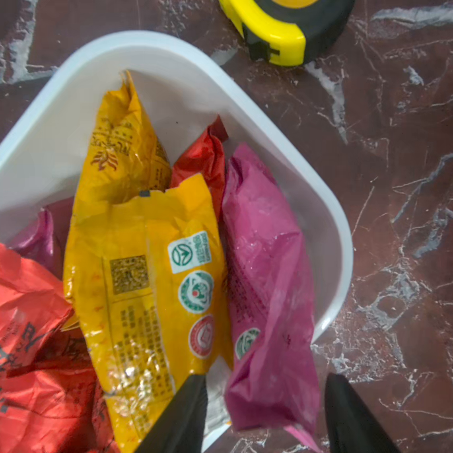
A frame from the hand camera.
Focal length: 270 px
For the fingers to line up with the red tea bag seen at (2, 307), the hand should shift 0.13 meters left.
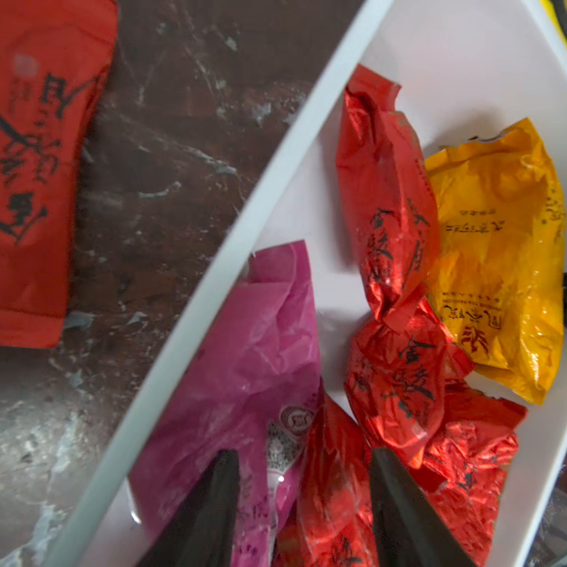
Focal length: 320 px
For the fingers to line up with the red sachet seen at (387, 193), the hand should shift 0.03 meters right.
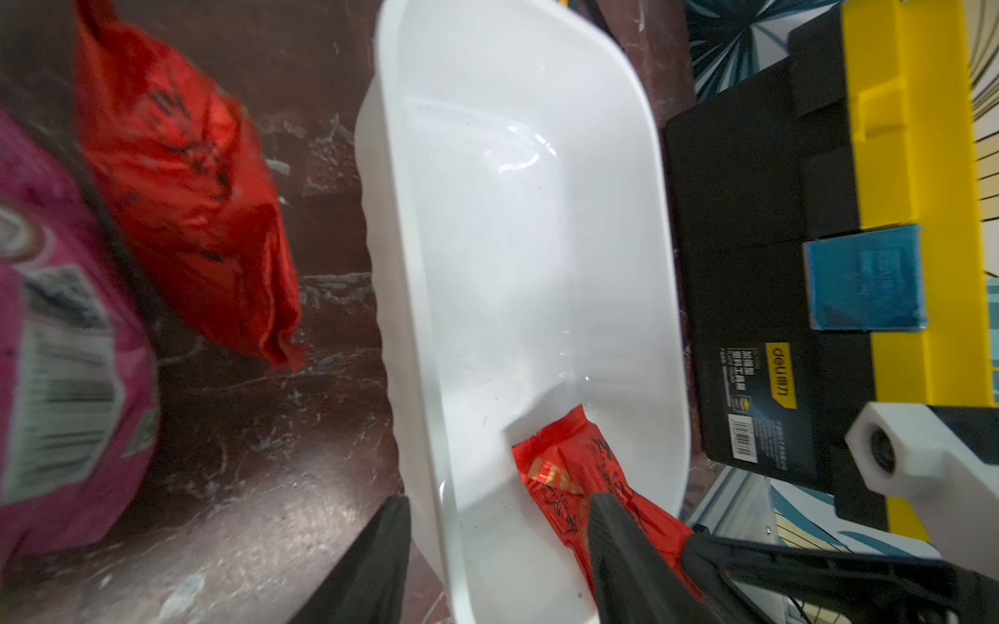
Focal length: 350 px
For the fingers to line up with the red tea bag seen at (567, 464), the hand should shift 0.04 meters right.
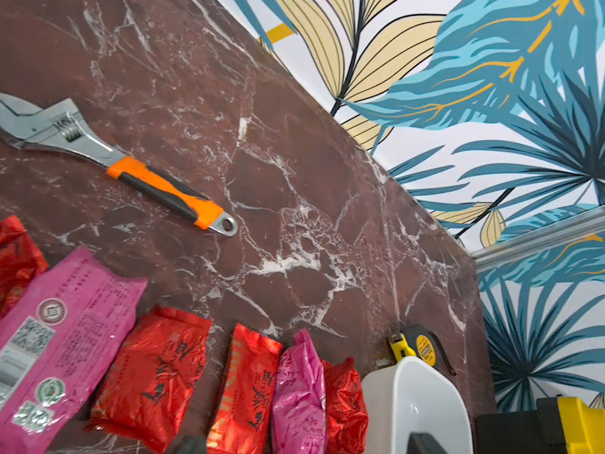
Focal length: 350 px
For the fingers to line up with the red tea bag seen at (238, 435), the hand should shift 0.05 meters left.
